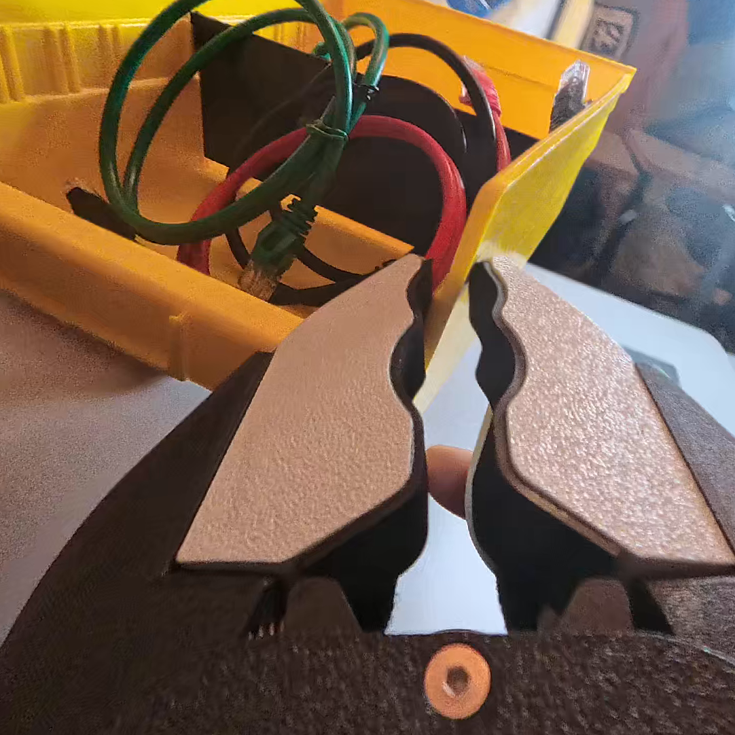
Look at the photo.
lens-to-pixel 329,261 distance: 0.258 m
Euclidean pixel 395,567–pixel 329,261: 0.196 m
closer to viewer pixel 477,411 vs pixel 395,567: pixel 395,567
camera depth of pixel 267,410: 0.089 m
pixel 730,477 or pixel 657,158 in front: pixel 730,477
